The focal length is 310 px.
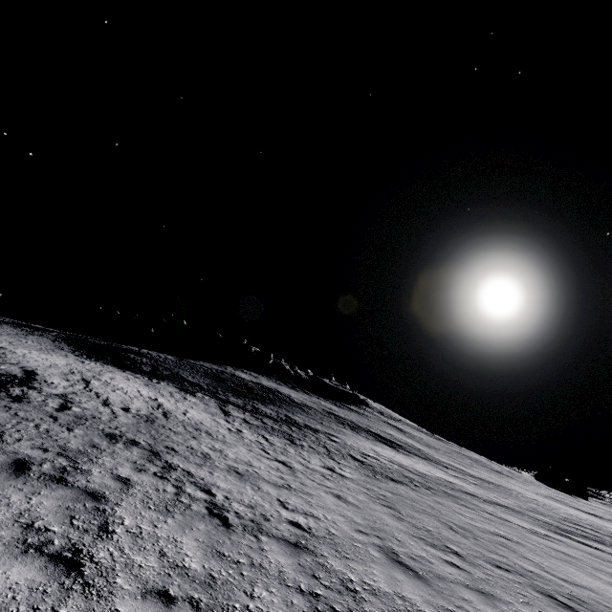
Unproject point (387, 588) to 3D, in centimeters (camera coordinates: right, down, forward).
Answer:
(148, 513, 555)

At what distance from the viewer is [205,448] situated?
40.9 ft

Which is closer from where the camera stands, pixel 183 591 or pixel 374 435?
pixel 183 591

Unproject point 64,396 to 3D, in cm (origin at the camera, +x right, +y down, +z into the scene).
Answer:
(-1135, 425, 1438)

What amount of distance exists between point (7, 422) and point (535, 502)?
1544 inches

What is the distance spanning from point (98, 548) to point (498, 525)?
16.8m

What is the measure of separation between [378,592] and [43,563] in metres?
5.09

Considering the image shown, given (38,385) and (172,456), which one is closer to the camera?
(172,456)

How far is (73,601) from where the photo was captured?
11.0ft

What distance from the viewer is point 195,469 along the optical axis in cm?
933

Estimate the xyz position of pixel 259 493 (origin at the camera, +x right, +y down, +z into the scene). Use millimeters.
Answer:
(-1326, 5373, 8750)

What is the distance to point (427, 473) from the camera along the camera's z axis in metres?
25.0

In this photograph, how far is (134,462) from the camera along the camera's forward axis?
27.4ft

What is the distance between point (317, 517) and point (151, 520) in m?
4.44

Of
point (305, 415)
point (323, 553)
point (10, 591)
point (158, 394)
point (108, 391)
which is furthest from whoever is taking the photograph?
point (305, 415)

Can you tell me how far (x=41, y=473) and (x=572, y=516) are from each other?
38896mm

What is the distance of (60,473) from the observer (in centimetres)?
638

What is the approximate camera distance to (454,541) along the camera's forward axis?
9570mm

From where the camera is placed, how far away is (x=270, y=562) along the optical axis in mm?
5285

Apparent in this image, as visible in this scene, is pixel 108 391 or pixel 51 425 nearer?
pixel 51 425

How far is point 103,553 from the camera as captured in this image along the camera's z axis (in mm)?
4297

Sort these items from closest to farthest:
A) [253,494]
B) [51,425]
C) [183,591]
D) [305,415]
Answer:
1. [183,591]
2. [253,494]
3. [51,425]
4. [305,415]

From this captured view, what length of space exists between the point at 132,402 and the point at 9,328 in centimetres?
2661
